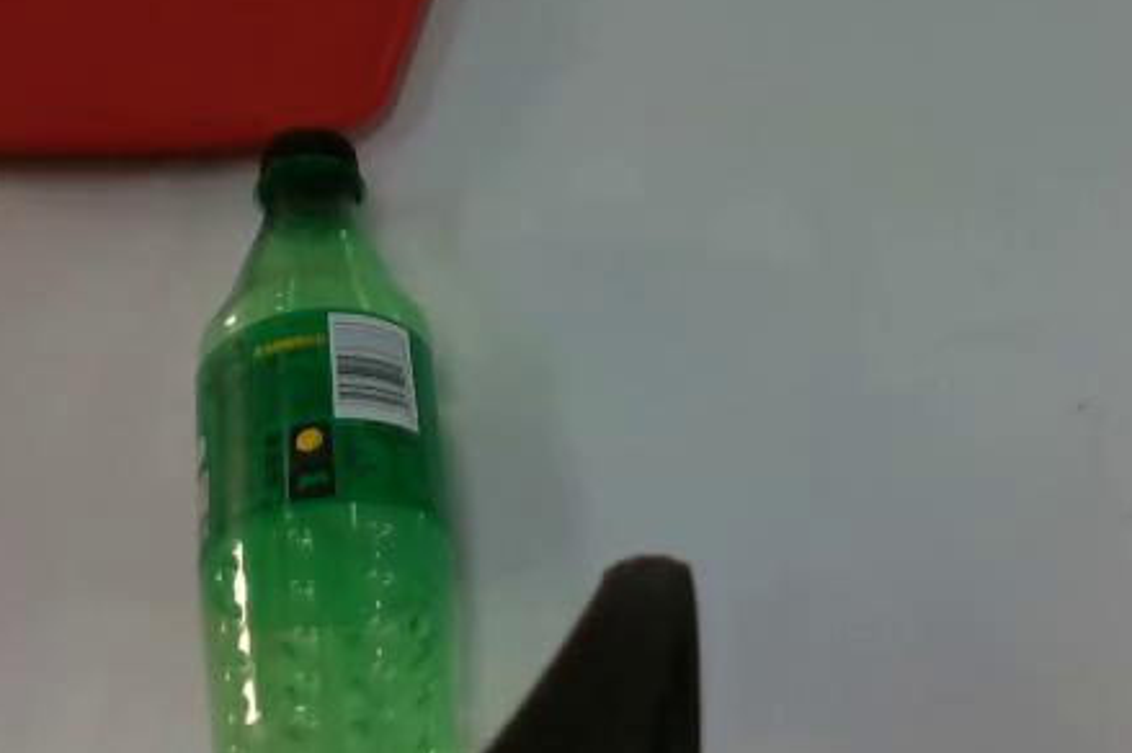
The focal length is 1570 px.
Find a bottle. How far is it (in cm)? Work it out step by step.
Pixel: (323, 491)
Opposite edges: (199, 472), (441, 466)
Size in the image = sqrt((441 - 199)^2 + (472 - 466)^2) = 242 px
Real size: about 5.8 cm
Depth = focal length * real size / size in the image = 1570 * 5.8 / 242 = 37.6 cm
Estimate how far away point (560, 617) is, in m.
0.416
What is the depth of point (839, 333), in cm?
47.2
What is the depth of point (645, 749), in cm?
8.5
